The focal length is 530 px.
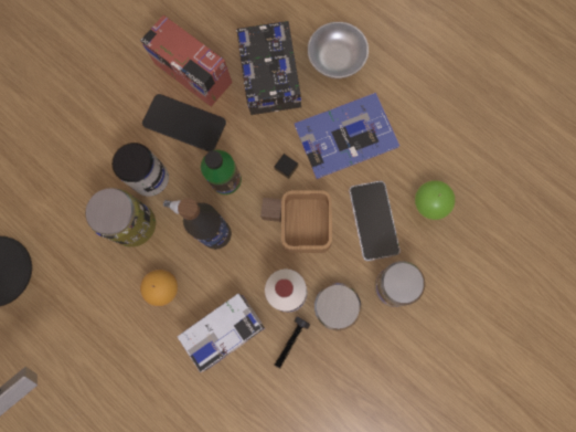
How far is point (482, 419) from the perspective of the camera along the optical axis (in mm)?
926

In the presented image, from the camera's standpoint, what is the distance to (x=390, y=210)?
1.00 meters

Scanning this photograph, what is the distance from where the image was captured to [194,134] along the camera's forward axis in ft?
3.46

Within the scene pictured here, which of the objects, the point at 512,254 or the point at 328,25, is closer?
the point at 512,254

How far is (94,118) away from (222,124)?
26.2 cm

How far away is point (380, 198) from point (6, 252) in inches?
28.20

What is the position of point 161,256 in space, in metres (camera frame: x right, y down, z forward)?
(-0.241, 0.078, 1.016)

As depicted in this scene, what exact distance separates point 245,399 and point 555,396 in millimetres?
556

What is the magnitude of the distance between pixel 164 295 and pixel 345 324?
1.071 feet

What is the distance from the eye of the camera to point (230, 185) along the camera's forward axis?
98.1 centimetres

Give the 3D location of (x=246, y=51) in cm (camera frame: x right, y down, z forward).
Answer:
(-8.0, -31.8, 102.2)

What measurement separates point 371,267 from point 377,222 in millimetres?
87

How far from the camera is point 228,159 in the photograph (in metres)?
0.94

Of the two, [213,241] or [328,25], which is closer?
[213,241]

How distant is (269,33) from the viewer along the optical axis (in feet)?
3.37

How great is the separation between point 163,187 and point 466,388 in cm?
67.6

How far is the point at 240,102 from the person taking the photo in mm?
1072

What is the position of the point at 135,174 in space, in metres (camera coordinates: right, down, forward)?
(-0.268, -0.074, 0.936)

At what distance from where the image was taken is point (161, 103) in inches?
42.17

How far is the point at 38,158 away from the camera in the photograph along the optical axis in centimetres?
106.9

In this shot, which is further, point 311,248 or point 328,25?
point 328,25
